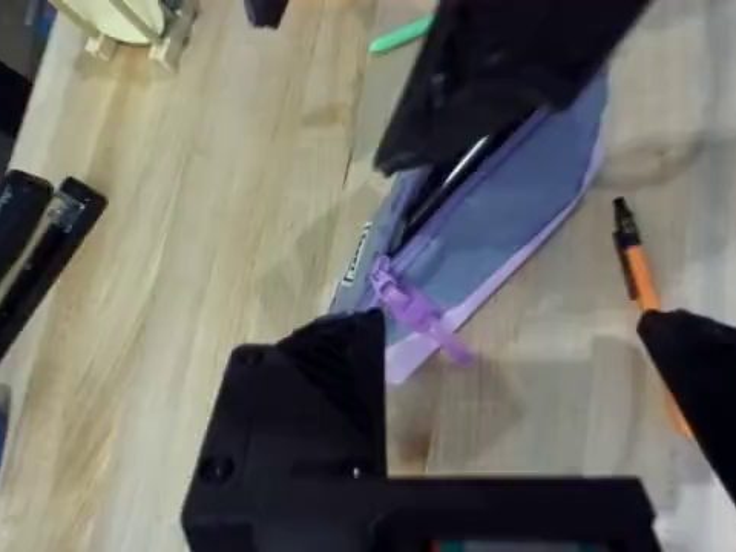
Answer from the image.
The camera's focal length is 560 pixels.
> How far apart are the spot at (164, 195) and the spot at (147, 149) in real space, point to point in cm? Reply in plain English.
The vector from the spot at (164, 195) to the spot at (147, 149) has a length of 4.7 centimetres.
> What's the z-distance of the spot at (341, 135) from the camera in cm? Reply in plain English.
The depth at the spot at (341, 135) is 41.9 centimetres.
> Report the depth value at the spot at (147, 149). (in cm) Reply in plain English.
The depth of the spot at (147, 149) is 46.7 centimetres.
> Give the depth of the spot at (181, 417) relative to the camera. (in cm) Reply in plain English.
The estimated depth of the spot at (181, 417) from the camera is 40.2 centimetres.
> How far is the spot at (324, 500) from where the picture was taken in cm? Reply in plain English.
The distance from the camera to the spot at (324, 500) is 9.9 centimetres.
> From the camera's point of view, is the spot at (160, 446) more than 80 centimetres away?
no
> What is the distance between the spot at (341, 135) and the spot at (324, 500), measured point to point in cm? Reply in plain English.
The vector from the spot at (341, 135) to the spot at (324, 500) has a length of 35.1 centimetres.
> Can you estimate how far the spot at (181, 417) is from the spot at (184, 161) in cm? Reply in plain English.
The spot at (184, 161) and the spot at (181, 417) are 20.0 centimetres apart.
